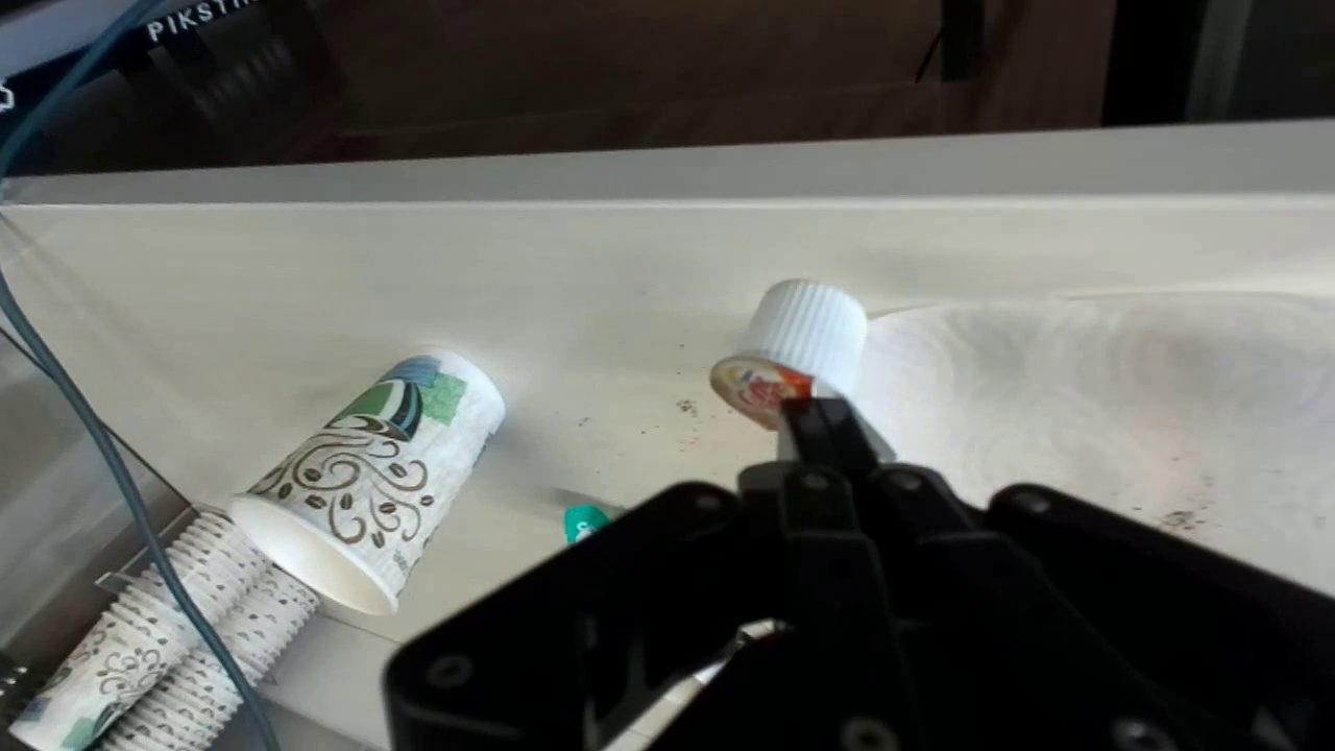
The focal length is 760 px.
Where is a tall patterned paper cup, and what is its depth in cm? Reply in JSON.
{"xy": [340, 514], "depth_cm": 32.2}
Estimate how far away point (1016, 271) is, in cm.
22.6
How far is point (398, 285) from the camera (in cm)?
36.3
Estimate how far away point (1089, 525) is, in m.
0.113
